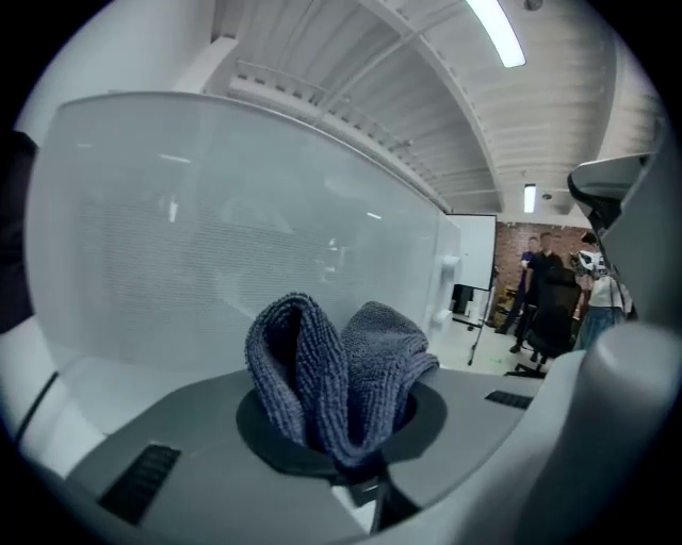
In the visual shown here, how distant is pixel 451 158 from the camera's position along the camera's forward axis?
6.918 feet

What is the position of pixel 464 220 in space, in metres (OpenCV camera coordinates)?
(1.615, -0.619, 1.718)

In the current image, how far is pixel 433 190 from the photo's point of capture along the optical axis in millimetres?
3398

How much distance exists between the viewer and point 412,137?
1.937 metres

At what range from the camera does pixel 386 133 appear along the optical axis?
1.983 m

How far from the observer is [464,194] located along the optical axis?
3172 millimetres

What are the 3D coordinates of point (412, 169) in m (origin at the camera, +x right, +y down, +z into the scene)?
(1.531, -2.053, 2.839)

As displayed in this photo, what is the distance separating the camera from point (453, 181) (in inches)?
110.62

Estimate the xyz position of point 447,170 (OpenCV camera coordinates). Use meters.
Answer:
(2.131, -1.935, 2.518)

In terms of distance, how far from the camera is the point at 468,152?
1.817m

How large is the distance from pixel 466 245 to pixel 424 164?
1.910 meters

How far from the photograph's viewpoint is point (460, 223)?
1.750 metres

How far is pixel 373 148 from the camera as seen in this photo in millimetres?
2226

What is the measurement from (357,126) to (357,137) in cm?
18.5
